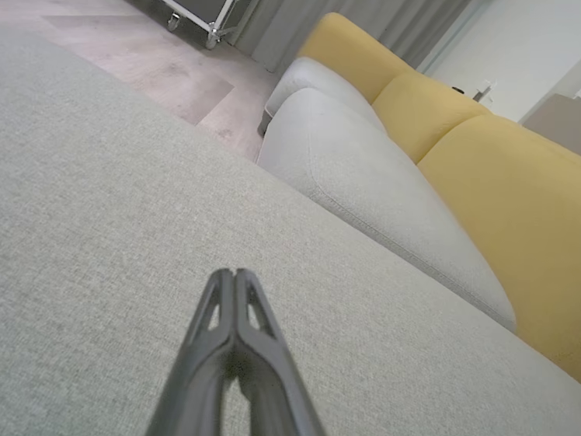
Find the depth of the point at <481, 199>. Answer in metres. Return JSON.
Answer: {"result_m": 1.23}
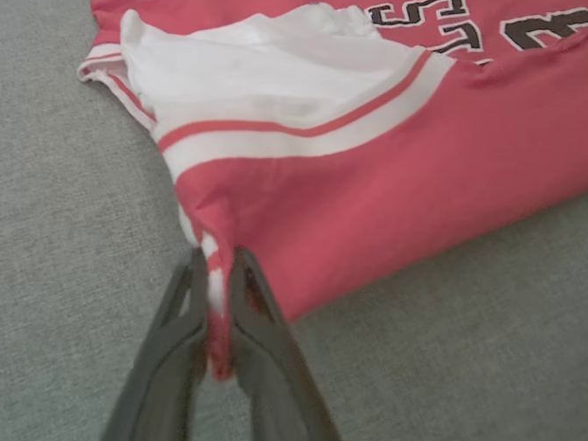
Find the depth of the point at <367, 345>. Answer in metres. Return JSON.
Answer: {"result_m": 0.15}
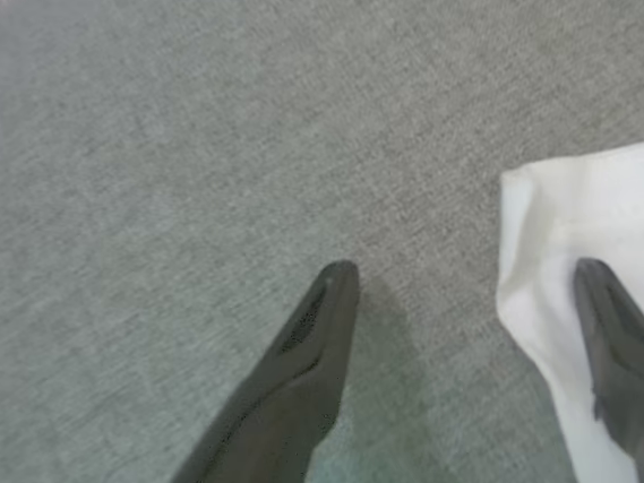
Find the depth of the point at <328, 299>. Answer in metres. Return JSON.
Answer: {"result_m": 0.09}
